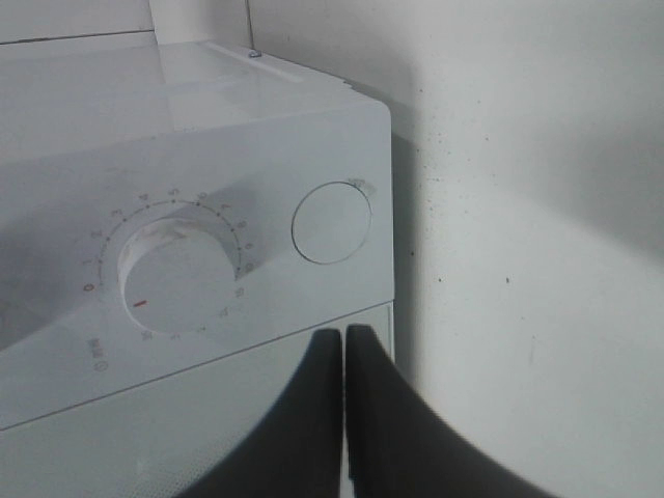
**Is the surface at (529, 261) farther from the camera than the surface at (445, 189), or is it the other way around?
A) the surface at (529, 261) B) the surface at (445, 189)**
B

**How far is the surface at (188, 412) from where the picture was taken?
A) 216mm B) 395mm C) 724mm**
A

**Estimate the distance between the camera and the surface at (394, 50).
A) 147mm B) 340mm C) 224mm**
C

